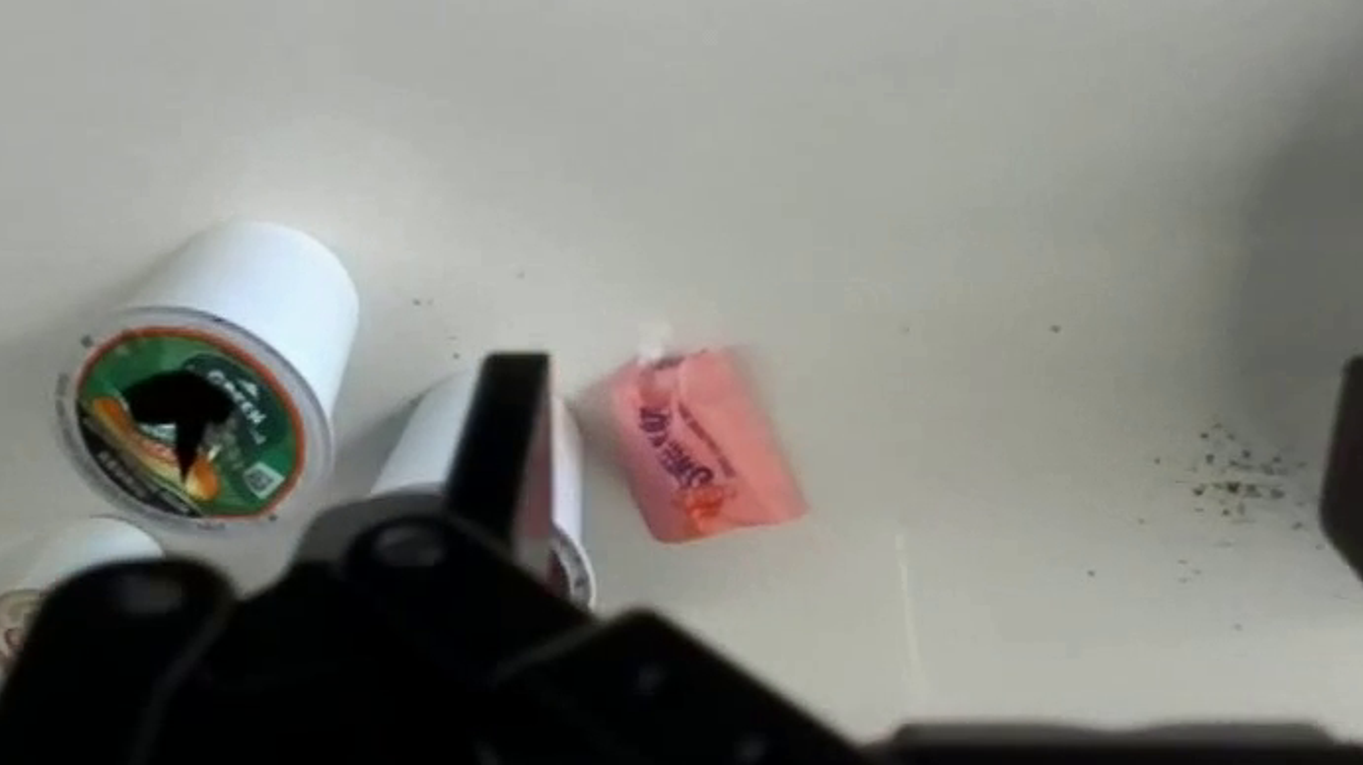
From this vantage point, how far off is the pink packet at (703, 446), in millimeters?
292 millimeters
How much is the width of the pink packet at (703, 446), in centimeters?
3.1 centimeters
